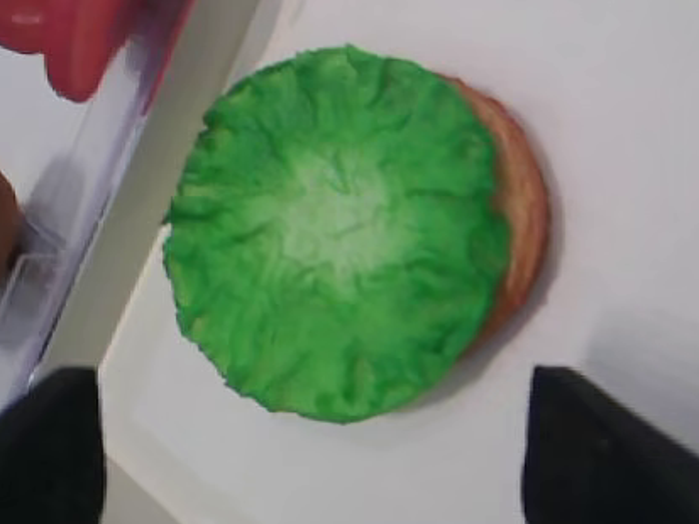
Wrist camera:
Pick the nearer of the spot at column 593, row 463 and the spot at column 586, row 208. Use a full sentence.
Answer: Comparing the spot at column 593, row 463 with the spot at column 586, row 208, the nearer to the camera is the spot at column 593, row 463.
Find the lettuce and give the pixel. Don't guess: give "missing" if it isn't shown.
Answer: column 335, row 278
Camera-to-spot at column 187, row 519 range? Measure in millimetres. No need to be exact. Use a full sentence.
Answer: In camera coordinates, the spot at column 187, row 519 has a depth of 311 millimetres.
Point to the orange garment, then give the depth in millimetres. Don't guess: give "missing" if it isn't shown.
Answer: missing
